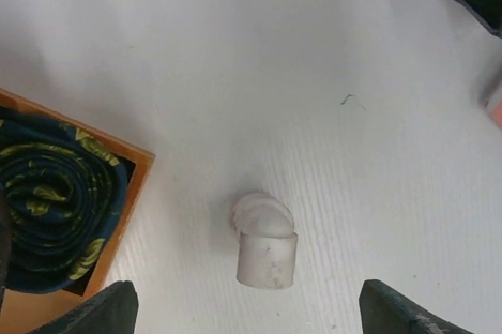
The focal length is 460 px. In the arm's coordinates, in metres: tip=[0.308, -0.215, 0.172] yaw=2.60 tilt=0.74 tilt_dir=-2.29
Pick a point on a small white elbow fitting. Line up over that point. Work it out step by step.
Small white elbow fitting: at (260, 217)
Where the gripper would land: (211, 223)
Gap right in the image ≈ 0.025 m
Gap up in the image ≈ 0.008 m
Image right, in the arm's axes = (cos(yaw), sin(yaw)) = (cos(2.60), sin(2.60)) = (-0.857, 0.516)
Image up, in the arm's axes = (-sin(yaw), cos(yaw)) = (-0.516, -0.857)
Move = gap right × image right + gap up × image up = 0.025 × (-0.857, 0.516) + 0.008 × (-0.516, -0.857) = (-0.026, 0.006) m
Target = tip + move = (0.308, -0.215) + (-0.026, 0.006) = (0.282, -0.209) m
Distance to move = √((-0.026)² + 0.006²) = 0.027 m
Already lined up (within 0.02 m)? 0.027 ≥ 0.02, so no
